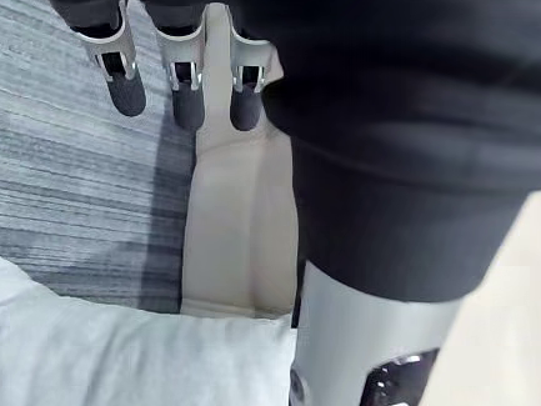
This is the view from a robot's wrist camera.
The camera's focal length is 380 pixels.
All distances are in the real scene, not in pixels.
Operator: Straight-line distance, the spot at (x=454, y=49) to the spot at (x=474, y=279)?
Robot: 4 centimetres.
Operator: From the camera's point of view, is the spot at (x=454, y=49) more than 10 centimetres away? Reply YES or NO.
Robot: NO.
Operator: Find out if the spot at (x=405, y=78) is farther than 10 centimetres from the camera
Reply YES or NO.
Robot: NO.
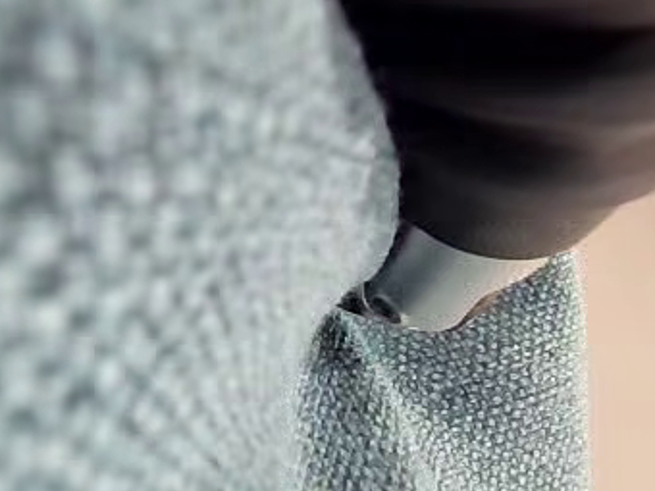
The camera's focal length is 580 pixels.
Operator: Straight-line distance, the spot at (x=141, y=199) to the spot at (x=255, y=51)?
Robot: 2 centimetres.
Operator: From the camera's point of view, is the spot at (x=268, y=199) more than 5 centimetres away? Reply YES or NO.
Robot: YES.
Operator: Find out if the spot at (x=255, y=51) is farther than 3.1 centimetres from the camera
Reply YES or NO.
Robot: YES.
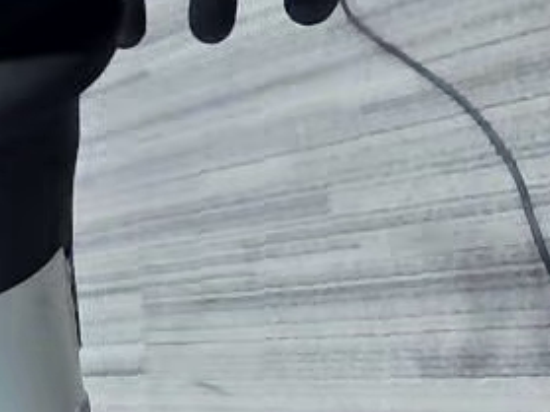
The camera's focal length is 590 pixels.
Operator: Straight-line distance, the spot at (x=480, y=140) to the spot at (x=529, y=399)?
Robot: 24 centimetres.
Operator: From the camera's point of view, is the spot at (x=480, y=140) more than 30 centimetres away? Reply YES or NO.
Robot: YES.
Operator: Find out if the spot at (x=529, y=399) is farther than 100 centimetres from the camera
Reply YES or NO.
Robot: NO.
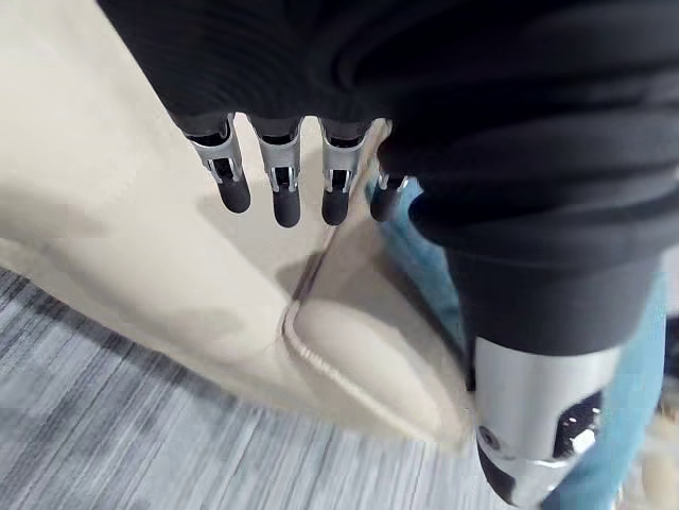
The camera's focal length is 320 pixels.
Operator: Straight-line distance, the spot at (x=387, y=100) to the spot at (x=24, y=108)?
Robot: 25 centimetres.
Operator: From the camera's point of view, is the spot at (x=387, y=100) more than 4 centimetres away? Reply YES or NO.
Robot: YES.
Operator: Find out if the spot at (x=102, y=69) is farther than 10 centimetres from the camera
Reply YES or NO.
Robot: YES.
